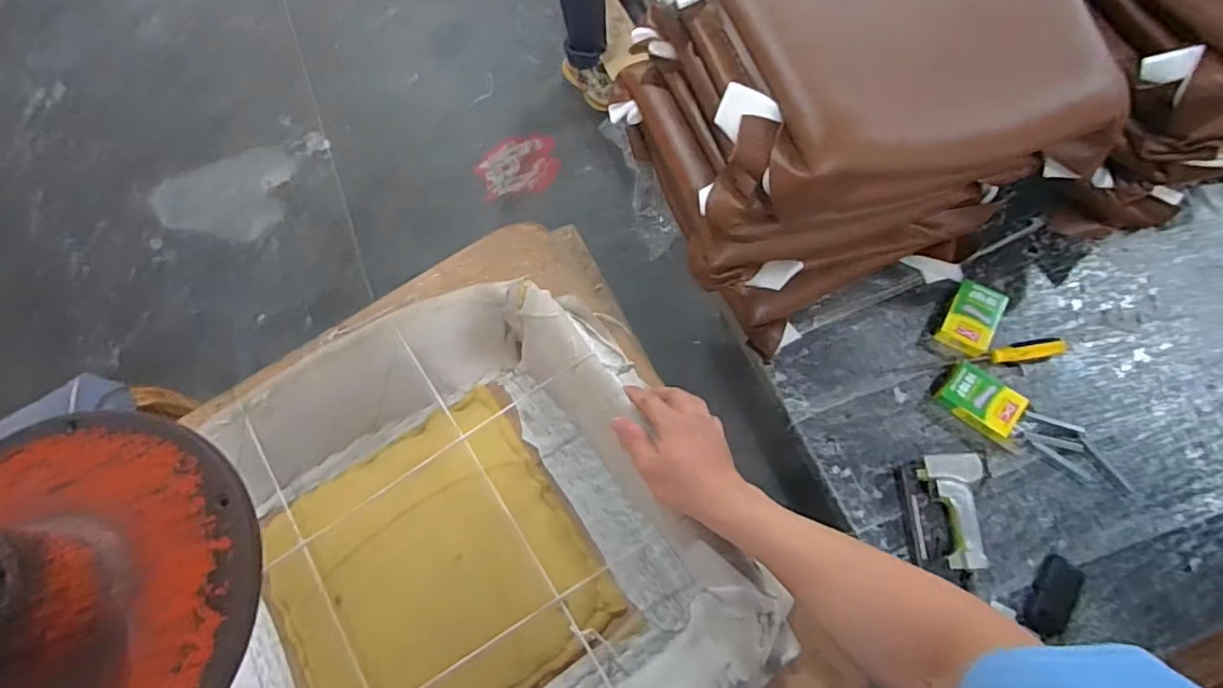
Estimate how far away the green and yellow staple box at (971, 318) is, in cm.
98.6
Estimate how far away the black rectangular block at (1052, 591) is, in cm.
86.5
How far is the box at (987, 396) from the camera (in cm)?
94.4
